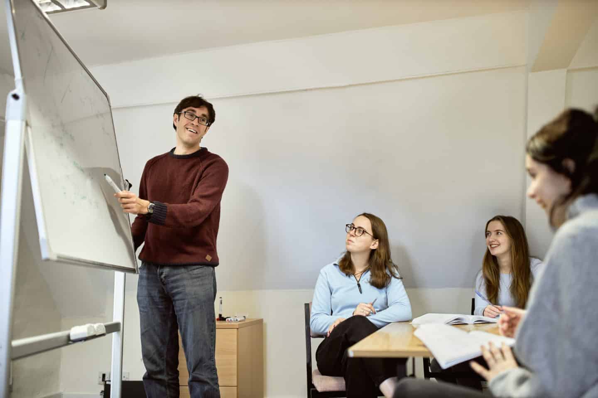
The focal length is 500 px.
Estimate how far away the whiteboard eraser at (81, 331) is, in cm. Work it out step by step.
Opposite edges: (69, 338), (94, 331)
Real size ~ 8.9 cm
Size in pixels = sqrt((94 - 69)**2 + (338 - 331)**2) = 26 px
Depth = focal length * real size / size in pixels = 500 * 8.9 / 26 = 171.2 cm
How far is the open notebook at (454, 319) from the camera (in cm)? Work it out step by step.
Opposite edges: (411, 321), (497, 318)
Real size ~ 35.0 cm
Size in pixels = sqrt((497 - 411)**2 + (321 - 318)**2) = 86 px
Depth = focal length * real size / size in pixels = 500 * 35.0 / 86 = 203.5 cm
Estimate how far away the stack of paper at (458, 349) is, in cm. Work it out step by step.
Opposite edges: (417, 327), (512, 346)
Real size ~ 25.5 cm
Size in pixels = sqrt((512 - 417)**2 + (346 - 327)**2) = 97 px
Depth = focal length * real size / size in pixels = 500 * 25.5 / 97 = 131.4 cm
